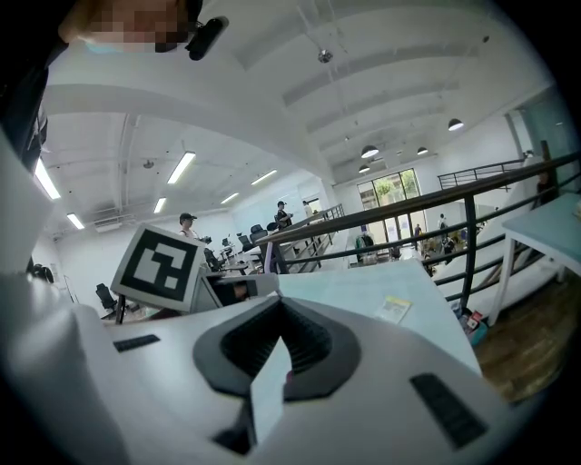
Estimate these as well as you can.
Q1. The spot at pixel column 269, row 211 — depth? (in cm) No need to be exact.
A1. Around 583 centimeters.

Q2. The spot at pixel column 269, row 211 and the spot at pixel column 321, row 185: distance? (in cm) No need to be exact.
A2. Around 241 centimeters.

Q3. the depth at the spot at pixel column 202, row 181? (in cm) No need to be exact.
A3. Around 461 centimeters.

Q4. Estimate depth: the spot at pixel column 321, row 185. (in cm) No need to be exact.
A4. Around 480 centimeters.

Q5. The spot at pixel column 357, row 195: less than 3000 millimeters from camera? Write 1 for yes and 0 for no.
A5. 0

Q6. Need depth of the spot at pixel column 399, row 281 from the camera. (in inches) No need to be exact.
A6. Around 17 inches.

